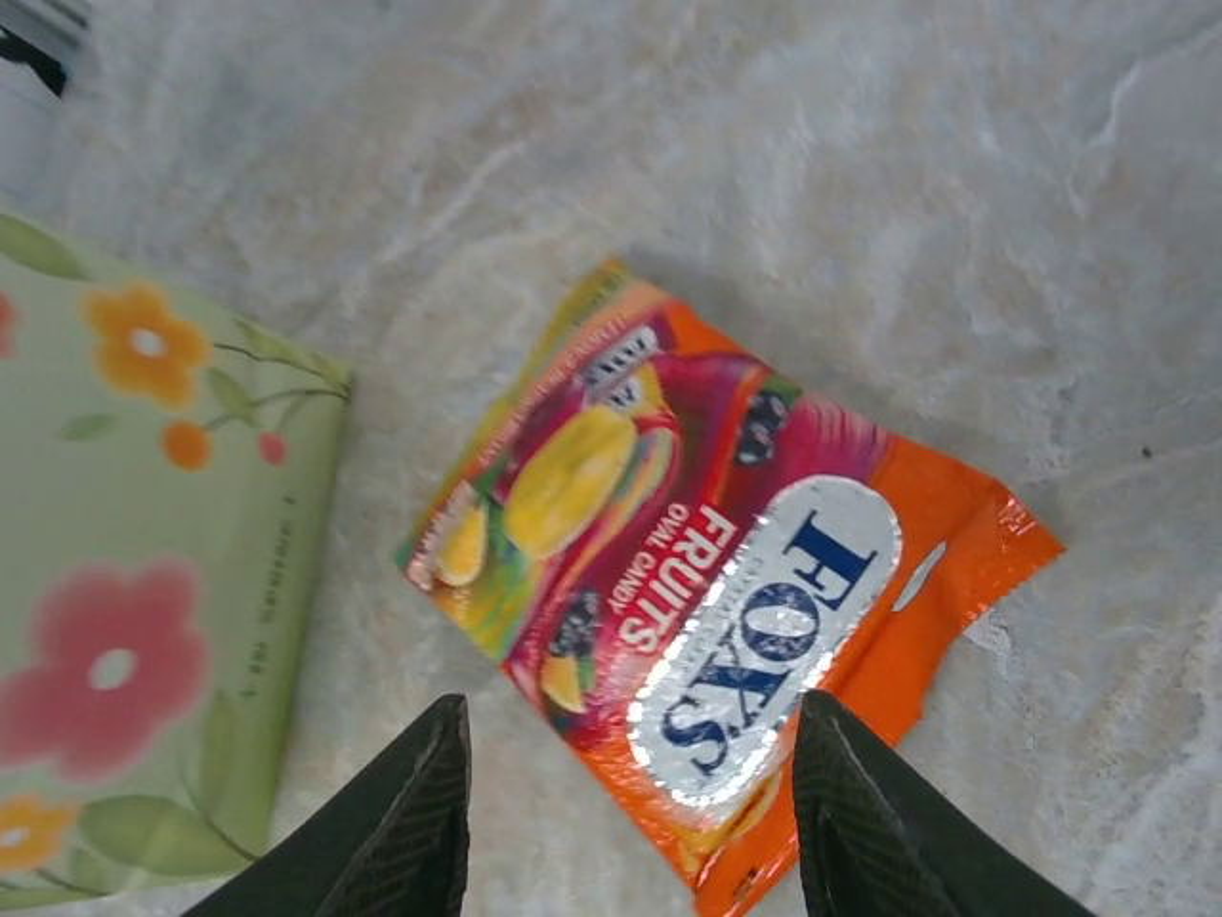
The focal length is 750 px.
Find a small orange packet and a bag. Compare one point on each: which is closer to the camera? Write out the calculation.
Small orange packet: at (680, 543), depth ~ 20.4 cm
Bag: at (172, 430), depth ~ 24.0 cm
Compare the depths: 20.4 < 24.0
Answer: small orange packet
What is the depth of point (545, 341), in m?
0.263
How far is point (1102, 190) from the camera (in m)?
0.202
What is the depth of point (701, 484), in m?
0.204
